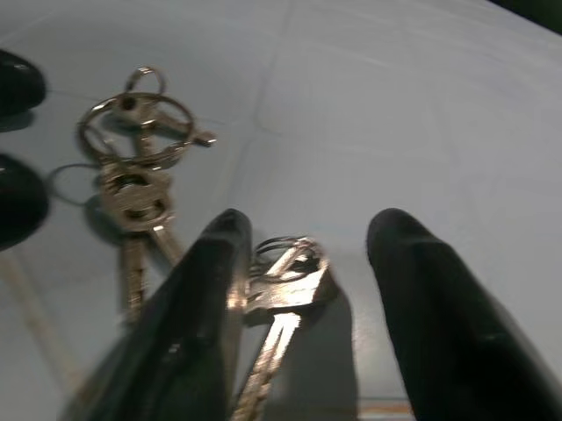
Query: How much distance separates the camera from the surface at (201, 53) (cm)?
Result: about 19.0 cm
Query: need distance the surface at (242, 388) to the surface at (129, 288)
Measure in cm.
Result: about 3.8 cm
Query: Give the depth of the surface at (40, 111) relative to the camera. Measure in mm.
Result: about 129 mm
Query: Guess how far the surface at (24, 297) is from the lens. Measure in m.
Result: about 0.087 m
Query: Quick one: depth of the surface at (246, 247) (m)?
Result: about 0.094 m
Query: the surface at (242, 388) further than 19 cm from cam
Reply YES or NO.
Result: NO
